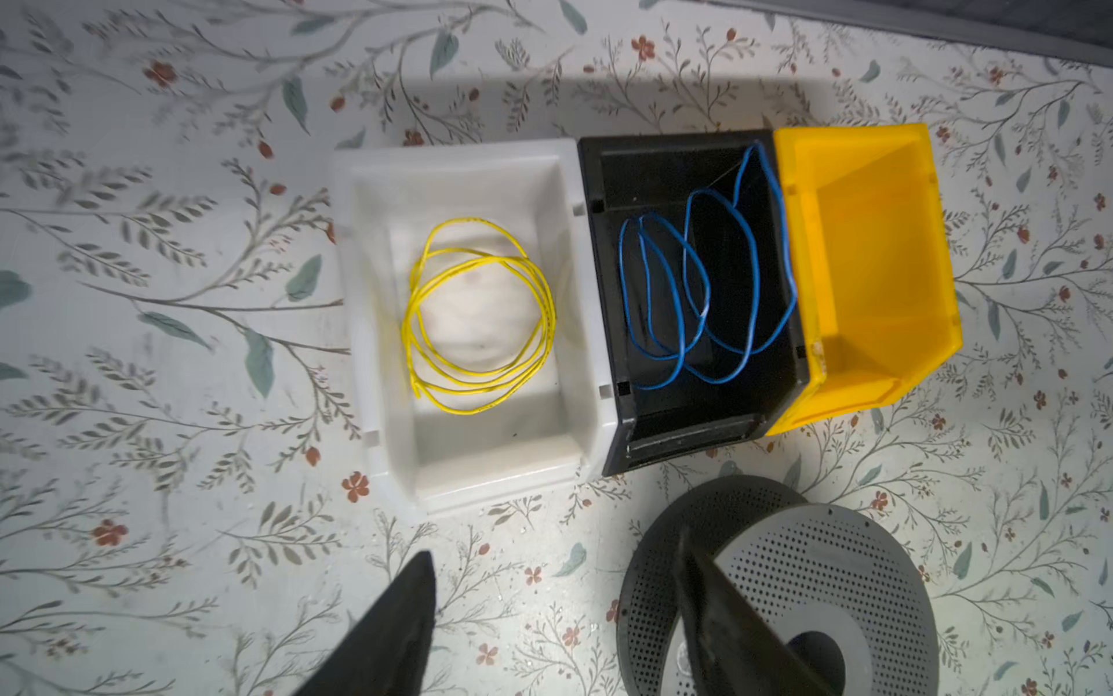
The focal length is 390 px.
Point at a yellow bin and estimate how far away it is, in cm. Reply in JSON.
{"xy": [867, 235], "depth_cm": 29.3}
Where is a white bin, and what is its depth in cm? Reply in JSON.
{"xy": [446, 462], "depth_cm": 25.1}
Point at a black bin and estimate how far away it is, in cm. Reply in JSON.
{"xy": [643, 172], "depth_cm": 23.5}
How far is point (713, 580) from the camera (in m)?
0.081
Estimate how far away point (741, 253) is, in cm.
24.8
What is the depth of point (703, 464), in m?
0.298
